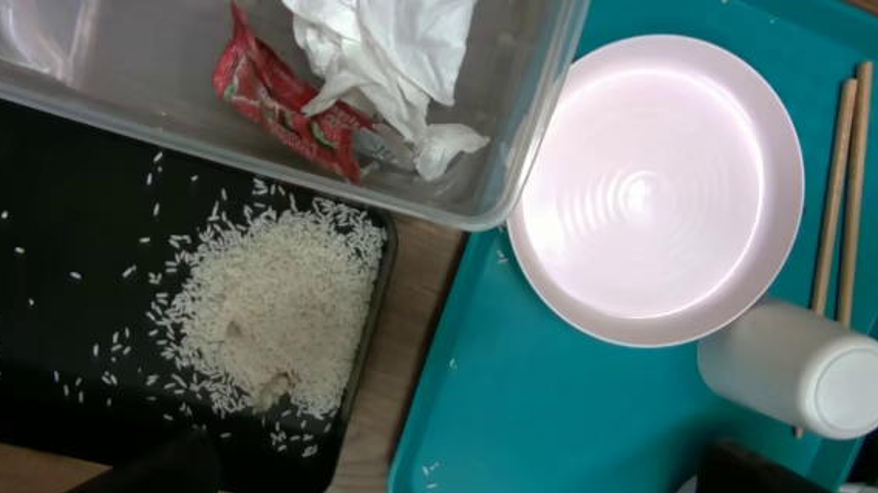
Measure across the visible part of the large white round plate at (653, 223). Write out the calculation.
True size ≈ 19.0 cm
Opposite edges: (606, 341), (724, 50)
Apparent size = sqrt((724 - 606)^2 + (341 - 50)^2) = 314 px
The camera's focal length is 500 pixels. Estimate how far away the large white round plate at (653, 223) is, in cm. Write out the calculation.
Distance from the camera = focal length * true size / apparent size = 500 * 19.0 / 314 = 30.3 cm
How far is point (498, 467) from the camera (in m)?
0.338
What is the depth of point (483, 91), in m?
0.294
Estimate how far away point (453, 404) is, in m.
0.330
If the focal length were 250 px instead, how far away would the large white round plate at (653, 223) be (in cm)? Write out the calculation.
Distance from the camera = focal length * true size / apparent size = 250 * 19.0 / 314 = 15.1 cm
